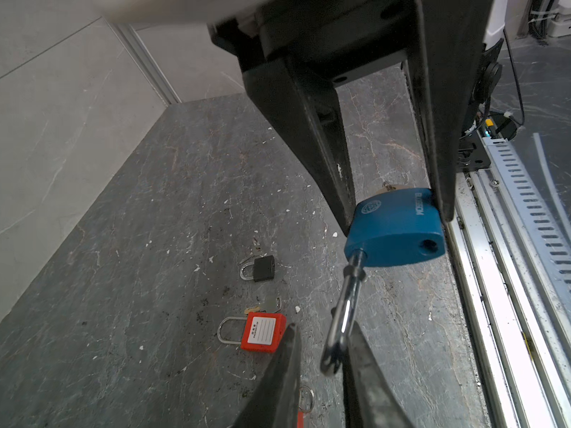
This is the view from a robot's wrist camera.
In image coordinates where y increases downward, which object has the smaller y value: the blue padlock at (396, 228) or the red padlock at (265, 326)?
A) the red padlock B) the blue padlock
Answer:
B) the blue padlock
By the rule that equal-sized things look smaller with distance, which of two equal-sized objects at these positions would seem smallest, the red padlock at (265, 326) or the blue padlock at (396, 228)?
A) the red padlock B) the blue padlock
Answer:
A) the red padlock
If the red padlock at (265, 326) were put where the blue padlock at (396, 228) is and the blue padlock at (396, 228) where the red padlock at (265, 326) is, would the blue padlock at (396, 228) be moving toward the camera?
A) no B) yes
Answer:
A) no
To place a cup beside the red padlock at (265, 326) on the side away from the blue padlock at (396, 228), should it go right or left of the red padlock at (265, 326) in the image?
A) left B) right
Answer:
A) left
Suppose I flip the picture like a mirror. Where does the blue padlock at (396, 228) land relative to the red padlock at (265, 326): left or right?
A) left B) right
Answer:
A) left
